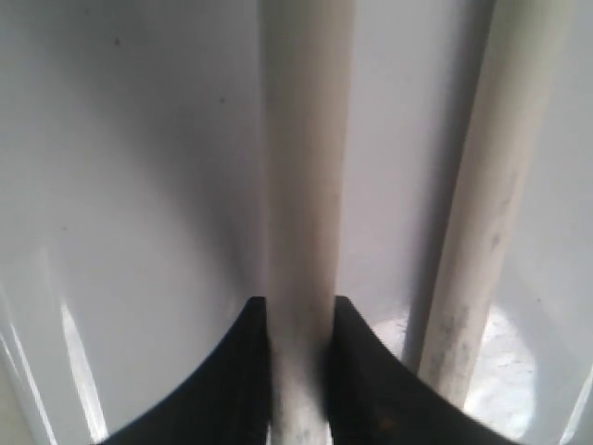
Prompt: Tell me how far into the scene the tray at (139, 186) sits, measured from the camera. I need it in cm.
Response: Approx. 10.9 cm.

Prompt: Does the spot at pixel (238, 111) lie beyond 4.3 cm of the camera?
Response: Yes.

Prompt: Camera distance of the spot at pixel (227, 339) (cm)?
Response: Approx. 9.2 cm.

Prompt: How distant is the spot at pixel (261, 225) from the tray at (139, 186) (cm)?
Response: Approx. 3.1 cm.

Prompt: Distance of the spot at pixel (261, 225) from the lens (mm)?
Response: Approx. 116 mm.

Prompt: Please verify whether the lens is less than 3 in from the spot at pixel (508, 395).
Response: No.

